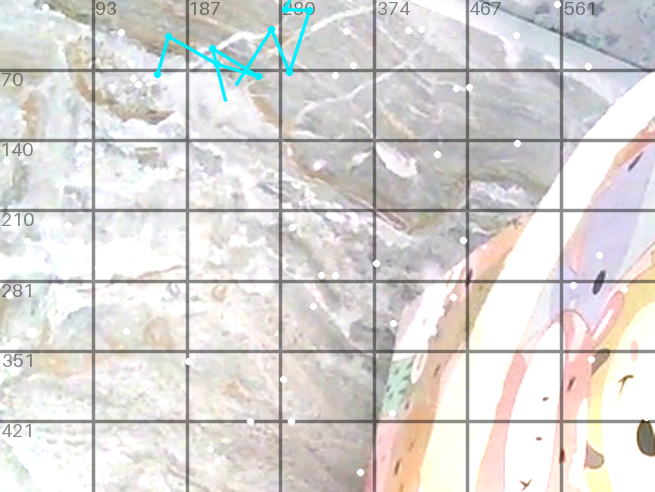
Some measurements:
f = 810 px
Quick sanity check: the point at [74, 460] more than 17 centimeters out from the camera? yes
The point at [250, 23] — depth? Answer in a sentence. The point at [250, 23] has a depth from the camera of 44.3 centimeters.
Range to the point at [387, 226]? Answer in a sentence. Relative to the camera, the point at [387, 226] sits at a depth of 42.8 centimeters.
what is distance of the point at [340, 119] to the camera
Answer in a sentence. Looking through the camera, the point at [340, 119] is about 44.0 centimeters away.
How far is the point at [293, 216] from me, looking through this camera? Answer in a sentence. The distance between the lens and the point at [293, 216] is 41.4 centimeters.
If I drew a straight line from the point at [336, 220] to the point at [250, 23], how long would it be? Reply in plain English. Straight-line distance, the point at [336, 220] to the point at [250, 23]: 11.3 centimeters.
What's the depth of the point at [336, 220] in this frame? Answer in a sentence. The z-distance from the camera to the point at [336, 220] is 42.1 centimeters.
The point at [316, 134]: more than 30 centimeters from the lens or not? yes
